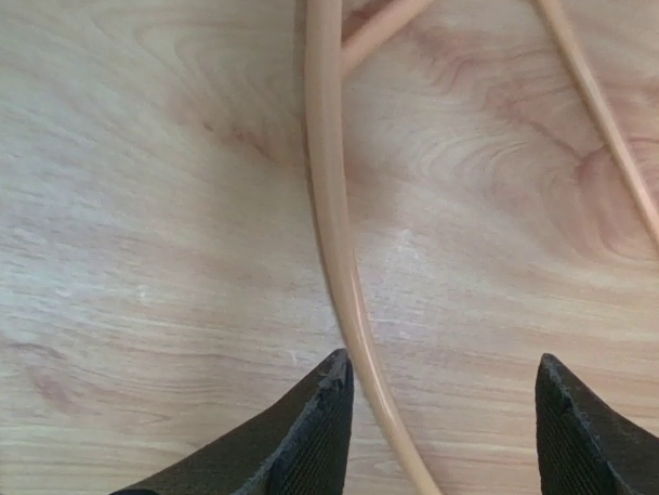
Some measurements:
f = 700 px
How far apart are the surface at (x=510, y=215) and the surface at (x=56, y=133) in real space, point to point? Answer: Approximately 0.119 m
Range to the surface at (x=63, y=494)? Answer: Approximately 0.204 m
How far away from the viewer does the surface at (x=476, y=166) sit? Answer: Approximately 0.195 m
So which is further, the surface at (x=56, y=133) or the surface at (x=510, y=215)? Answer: The surface at (x=510, y=215)
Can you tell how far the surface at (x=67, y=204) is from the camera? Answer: Approximately 0.180 m
